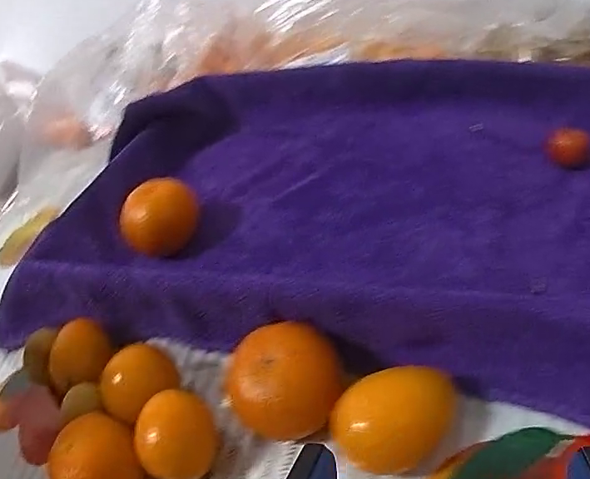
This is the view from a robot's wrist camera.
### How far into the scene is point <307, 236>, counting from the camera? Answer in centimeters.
roughly 25 cm

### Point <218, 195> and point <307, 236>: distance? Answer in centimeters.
roughly 8 cm

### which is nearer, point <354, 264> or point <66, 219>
point <354, 264>

